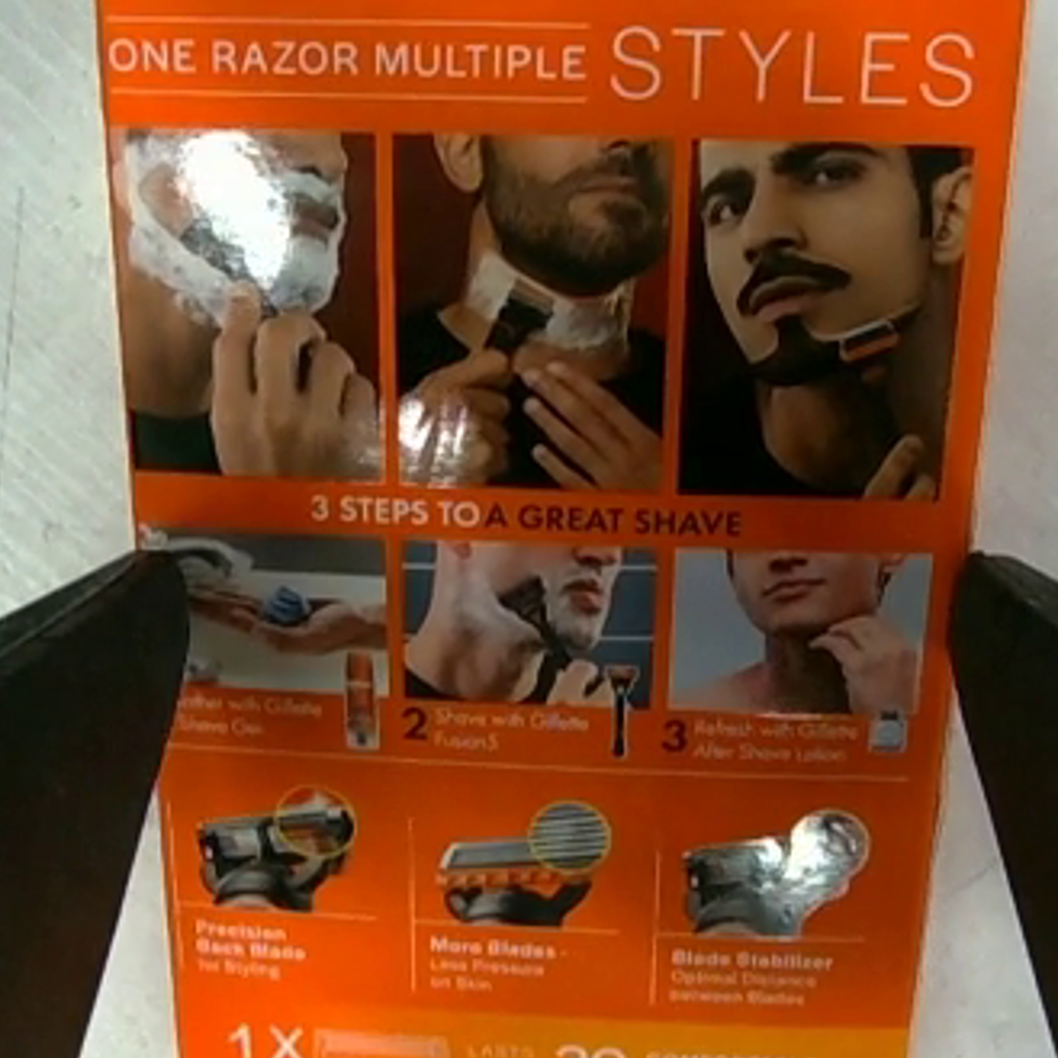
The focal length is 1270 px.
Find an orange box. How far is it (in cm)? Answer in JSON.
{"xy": [561, 220], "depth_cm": 13.6}
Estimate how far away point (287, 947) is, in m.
0.161
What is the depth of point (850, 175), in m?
0.134
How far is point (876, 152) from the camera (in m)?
0.133
